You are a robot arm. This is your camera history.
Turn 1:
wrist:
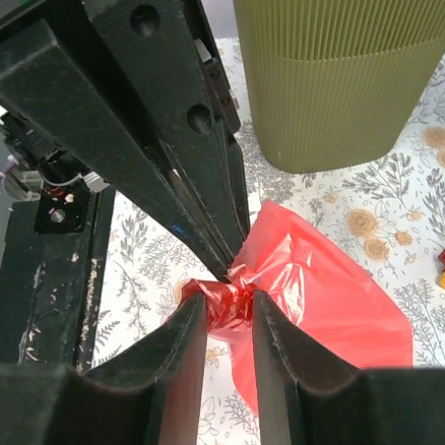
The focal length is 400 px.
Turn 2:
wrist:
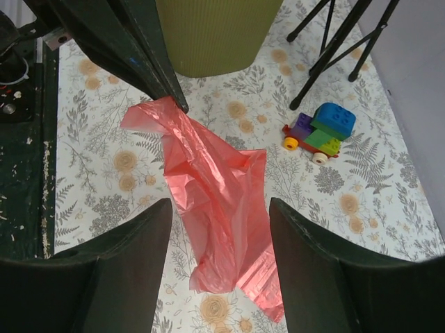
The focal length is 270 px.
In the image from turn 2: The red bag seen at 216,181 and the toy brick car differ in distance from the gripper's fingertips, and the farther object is the toy brick car.
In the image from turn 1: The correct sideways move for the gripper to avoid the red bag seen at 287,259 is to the left.
